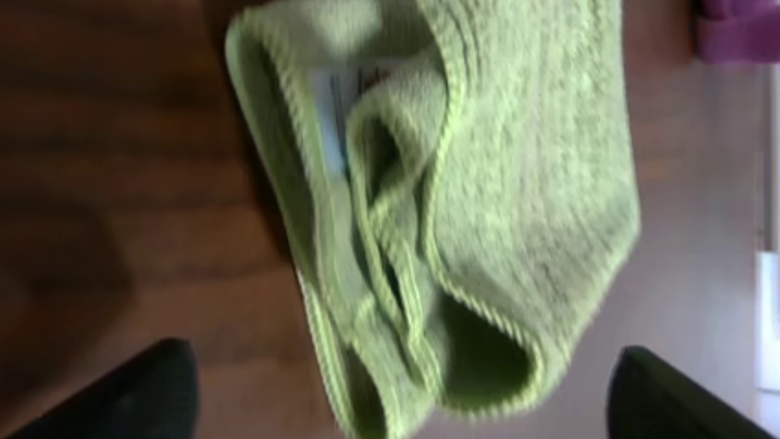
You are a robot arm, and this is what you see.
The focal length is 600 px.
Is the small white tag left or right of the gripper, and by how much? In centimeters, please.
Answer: In the left-right direction, the small white tag is displaced from the claw by 1.1 cm left.
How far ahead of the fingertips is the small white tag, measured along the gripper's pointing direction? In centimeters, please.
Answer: Moving straight along its axis, the tool tip reaches the level of the small white tag after 4.2 cm.
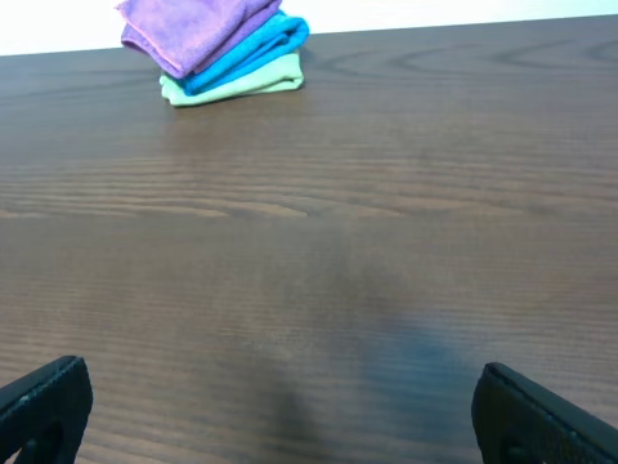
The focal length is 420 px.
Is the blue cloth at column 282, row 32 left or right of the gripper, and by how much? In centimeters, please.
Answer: In the left-right direction, the blue cloth is displaced from the claw by 0.4 cm right.
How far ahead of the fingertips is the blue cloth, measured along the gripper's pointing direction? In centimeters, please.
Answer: Moving straight along its axis, the tool tip reaches the level of the blue cloth after 42.0 cm.
